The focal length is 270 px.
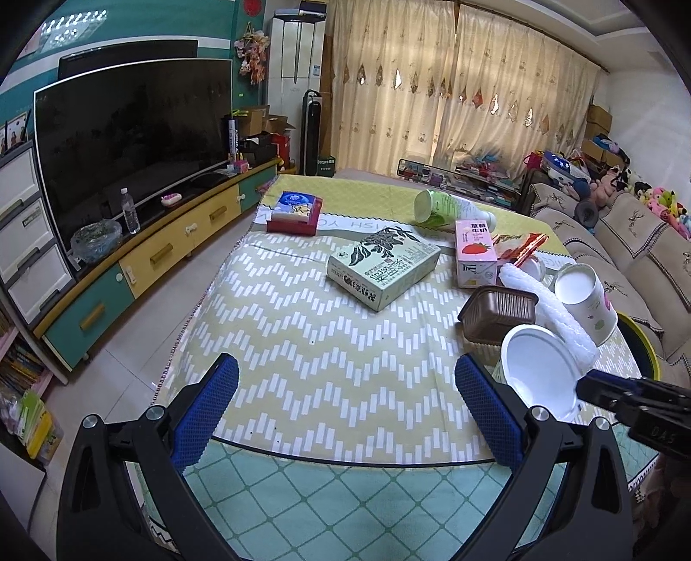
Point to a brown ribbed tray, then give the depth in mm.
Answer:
[497, 313], 196 mm

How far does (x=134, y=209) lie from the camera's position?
958 millimetres

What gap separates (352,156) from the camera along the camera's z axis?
2.745 metres

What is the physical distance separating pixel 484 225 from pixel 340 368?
291 mm

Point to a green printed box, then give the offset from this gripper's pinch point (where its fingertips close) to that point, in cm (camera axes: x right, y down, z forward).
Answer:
(382, 266), offset (4.1, -5.4, 13.7)

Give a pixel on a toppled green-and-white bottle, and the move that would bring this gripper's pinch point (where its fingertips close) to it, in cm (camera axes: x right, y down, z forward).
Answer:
(449,209), offset (16.3, -14.9, 23.9)

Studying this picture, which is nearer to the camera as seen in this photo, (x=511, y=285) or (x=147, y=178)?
(x=511, y=285)

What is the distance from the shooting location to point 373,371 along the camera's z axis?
0.687 feet

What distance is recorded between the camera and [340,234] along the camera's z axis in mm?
364

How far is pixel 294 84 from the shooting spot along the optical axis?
76.95 inches

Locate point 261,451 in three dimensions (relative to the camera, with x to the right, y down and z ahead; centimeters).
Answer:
(-5.5, 11.4, 14.9)

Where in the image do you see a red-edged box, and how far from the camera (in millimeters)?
[294, 214], 347 millimeters

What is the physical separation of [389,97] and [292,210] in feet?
8.978

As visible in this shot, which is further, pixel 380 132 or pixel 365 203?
pixel 380 132

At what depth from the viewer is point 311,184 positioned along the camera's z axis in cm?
46.2

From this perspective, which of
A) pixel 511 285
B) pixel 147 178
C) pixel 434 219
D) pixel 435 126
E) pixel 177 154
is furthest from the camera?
pixel 435 126

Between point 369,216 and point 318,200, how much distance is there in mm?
90

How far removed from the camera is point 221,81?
1.337 meters

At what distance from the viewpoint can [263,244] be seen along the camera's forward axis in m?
0.325

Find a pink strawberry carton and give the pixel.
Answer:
(473, 253)

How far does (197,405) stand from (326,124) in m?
2.943

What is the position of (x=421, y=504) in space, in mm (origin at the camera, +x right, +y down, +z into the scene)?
(53, 147, 127)
